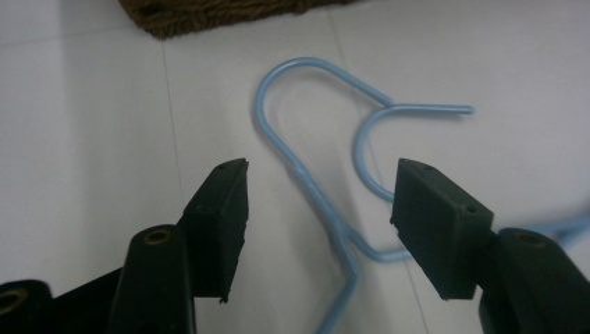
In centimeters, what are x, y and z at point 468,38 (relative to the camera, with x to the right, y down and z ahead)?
(9.5, -7.0, 16.4)

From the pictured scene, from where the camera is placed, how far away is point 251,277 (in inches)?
5.11

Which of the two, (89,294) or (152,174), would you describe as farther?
(152,174)

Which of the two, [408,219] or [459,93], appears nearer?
[408,219]

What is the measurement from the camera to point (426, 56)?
0.527 ft

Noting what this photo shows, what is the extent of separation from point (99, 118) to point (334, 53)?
4.82 inches

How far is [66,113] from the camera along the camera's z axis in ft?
0.48

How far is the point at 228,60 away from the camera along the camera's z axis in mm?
157

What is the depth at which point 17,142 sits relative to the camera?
0.466 feet

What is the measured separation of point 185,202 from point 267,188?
0.04 metres

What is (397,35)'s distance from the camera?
163mm

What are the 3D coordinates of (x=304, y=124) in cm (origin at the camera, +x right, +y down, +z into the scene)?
(0.5, -2.1, 14.9)

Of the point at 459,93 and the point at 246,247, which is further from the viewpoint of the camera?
the point at 459,93

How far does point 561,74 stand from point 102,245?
0.24 meters

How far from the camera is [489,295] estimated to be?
0.208ft

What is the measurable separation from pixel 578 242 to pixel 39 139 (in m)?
0.26

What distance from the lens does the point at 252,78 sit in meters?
0.15
